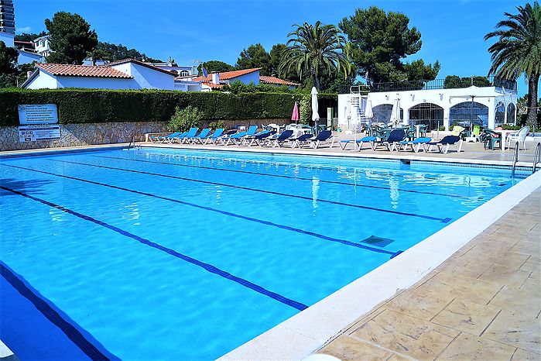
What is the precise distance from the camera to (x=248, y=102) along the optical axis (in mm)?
28328

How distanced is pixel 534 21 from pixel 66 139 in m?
27.0

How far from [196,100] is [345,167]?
1528 centimetres

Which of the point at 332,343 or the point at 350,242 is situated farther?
the point at 350,242

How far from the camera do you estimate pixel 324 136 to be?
16906mm

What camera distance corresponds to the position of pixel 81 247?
595 cm

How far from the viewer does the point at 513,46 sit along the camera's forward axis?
27.0 m

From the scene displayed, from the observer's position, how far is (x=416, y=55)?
43469mm

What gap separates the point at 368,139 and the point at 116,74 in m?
20.0

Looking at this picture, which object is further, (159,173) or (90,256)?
(159,173)

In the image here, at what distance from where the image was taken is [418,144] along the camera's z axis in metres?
14.7

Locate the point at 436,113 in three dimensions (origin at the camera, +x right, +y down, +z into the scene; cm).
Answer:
(1126, -455, 2969)

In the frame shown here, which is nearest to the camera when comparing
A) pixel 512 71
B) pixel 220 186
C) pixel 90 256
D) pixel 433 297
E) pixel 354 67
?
pixel 433 297

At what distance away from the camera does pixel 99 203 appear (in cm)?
885

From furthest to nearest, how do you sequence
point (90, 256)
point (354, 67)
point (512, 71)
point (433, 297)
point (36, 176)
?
1. point (354, 67)
2. point (512, 71)
3. point (36, 176)
4. point (90, 256)
5. point (433, 297)

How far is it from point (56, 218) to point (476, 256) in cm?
669

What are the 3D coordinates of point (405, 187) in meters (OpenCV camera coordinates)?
(2.94, 0.16, 9.54)

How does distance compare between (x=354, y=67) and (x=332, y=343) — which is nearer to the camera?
(x=332, y=343)

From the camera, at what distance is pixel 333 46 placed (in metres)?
33.6

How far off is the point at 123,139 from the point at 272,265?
2061cm

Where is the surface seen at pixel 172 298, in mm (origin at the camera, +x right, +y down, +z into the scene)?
(-969, 1164, 4305)

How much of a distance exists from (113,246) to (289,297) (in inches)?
114

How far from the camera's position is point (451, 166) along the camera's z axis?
11930mm
